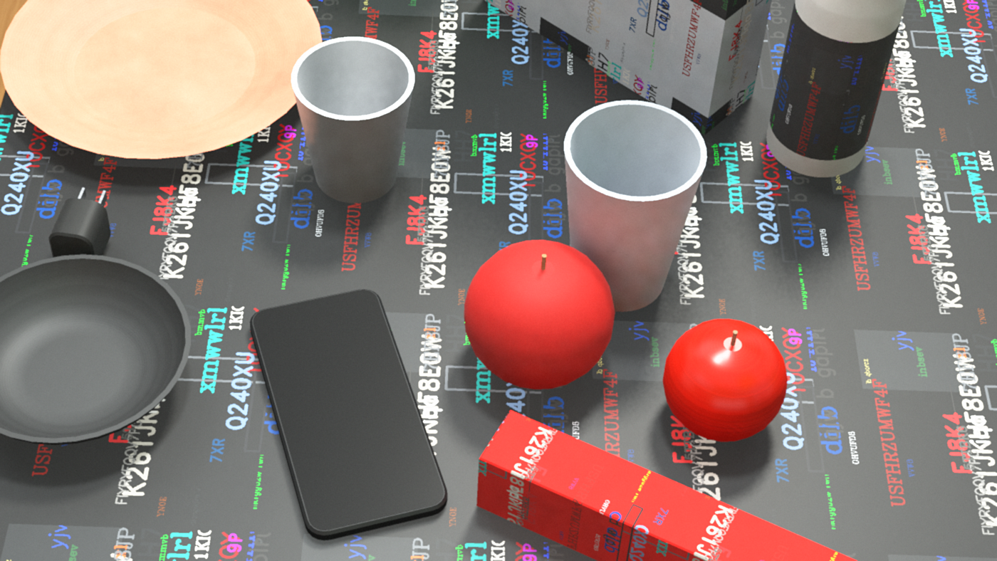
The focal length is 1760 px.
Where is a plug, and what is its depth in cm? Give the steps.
Location: (80, 227)
Edges: (78, 197), (80, 254)
Span in pixels = √((80 - 78)² + (254 - 197)²) = 57 px
Real span ≈ 3.4 cm
Distance = focal length · real span / span in pixels = 1760 · 3.4 / 57 = 105.0 cm
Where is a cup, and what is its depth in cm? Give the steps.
Location: (631, 166)
Edges: (596, 265), (651, 103)
Span in pixels = √((651 - 596)² + (265 - 103)²) = 171 px
Real span ≈ 9.6 cm
Distance = focal length · real span / span in pixels = 1760 · 9.6 / 171 = 98.8 cm
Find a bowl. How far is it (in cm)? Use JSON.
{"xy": [85, 347], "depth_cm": 98.7}
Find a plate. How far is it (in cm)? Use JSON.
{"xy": [155, 70], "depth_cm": 113.9}
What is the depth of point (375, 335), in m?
0.996
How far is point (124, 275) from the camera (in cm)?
99.8
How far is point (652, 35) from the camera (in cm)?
110.5
